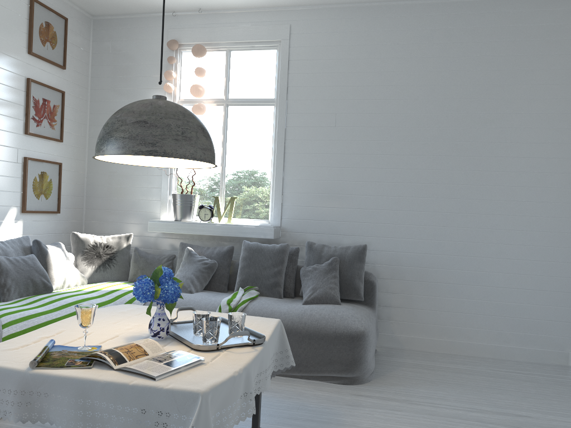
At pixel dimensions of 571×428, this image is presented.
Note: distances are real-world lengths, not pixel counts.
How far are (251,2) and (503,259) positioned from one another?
386 cm

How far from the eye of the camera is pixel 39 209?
5.35 m

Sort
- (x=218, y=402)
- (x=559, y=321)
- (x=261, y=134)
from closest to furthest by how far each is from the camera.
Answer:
(x=218, y=402)
(x=559, y=321)
(x=261, y=134)

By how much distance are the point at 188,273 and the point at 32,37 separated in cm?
293

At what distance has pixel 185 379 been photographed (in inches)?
74.2

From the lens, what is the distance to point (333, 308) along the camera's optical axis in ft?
14.5

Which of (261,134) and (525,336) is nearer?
(525,336)

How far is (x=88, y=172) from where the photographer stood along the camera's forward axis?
6.13 m

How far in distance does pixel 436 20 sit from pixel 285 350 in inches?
157

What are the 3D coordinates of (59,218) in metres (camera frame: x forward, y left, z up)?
(5.70, 2.61, 0.06)

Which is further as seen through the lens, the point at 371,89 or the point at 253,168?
the point at 253,168

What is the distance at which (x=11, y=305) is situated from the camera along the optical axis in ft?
12.8

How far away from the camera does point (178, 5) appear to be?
5.64 m

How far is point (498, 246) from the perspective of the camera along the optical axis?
5060 millimetres

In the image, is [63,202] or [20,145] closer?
[20,145]

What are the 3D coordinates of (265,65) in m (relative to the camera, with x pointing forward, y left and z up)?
(5.68, 0.23, 1.81)

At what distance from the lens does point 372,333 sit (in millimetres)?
4250

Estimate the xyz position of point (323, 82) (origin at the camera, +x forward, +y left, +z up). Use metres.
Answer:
(5.46, -0.42, 1.55)

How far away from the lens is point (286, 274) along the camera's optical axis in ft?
16.5

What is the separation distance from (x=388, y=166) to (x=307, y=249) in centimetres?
126

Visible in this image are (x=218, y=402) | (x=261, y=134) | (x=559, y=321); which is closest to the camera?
(x=218, y=402)

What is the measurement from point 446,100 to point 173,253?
350 centimetres

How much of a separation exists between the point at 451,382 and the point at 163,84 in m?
4.49
